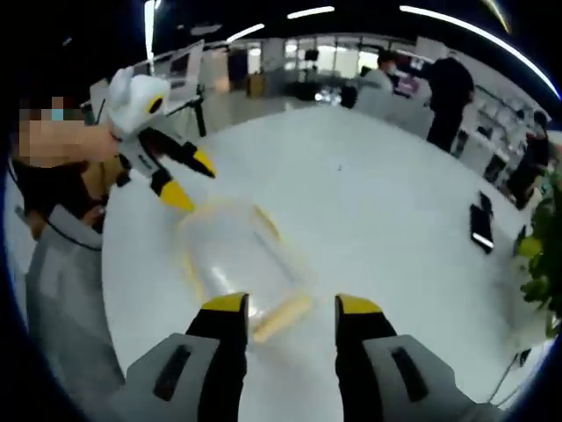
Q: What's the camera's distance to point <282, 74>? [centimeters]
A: 395.7cm
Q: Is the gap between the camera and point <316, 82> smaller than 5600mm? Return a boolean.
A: true
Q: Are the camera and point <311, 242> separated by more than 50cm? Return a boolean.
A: false
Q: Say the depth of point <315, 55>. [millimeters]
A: 3260mm
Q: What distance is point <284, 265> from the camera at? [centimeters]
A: 25.6cm
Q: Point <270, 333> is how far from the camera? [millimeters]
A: 188mm
